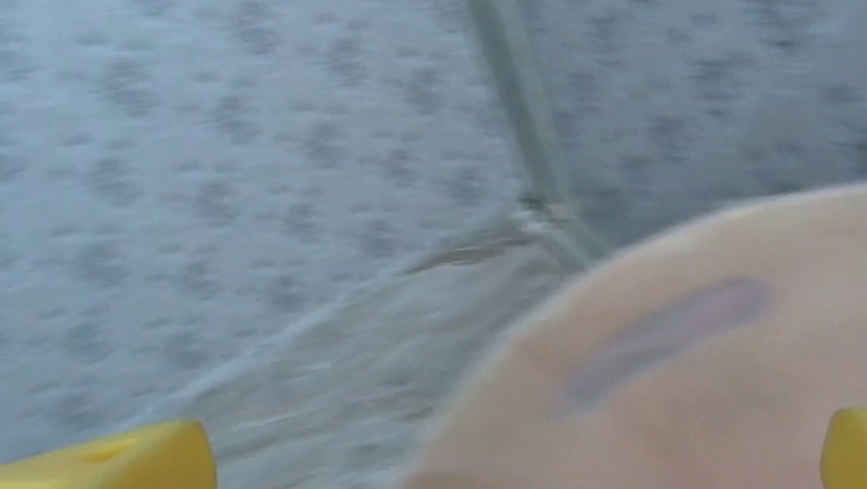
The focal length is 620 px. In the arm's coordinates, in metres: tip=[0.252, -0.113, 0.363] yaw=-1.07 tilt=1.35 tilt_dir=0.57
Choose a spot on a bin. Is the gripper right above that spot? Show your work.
Bin: at (748, 416)
Where the gripper would land: below the picture
Offset right in the picture ~ 0.050 m
Offset up in the picture ~ 0.080 m
Picture right, in the arm's axes = (cos(yaw), sin(yaw)) = (cos(-1.07), sin(-1.07)) = (0.480, -0.877)
Picture up, in the arm's axes = (-sin(yaw), cos(yaw)) = (0.877, 0.480)
Move = offset right * picture right + offset up * picture up = 0.050 * (0.480, -0.877) + 0.080 * (0.877, 0.480) = (0.094, -0.005) m
Target = tip + move = (0.252, -0.113) + (0.094, -0.005) = (0.346, -0.118) m
Length of the move = sqrt(0.094**2 + (-0.005)**2) = 0.094 m
Lined up (within 0.02 m)? 0.094 >= 0.02, so no
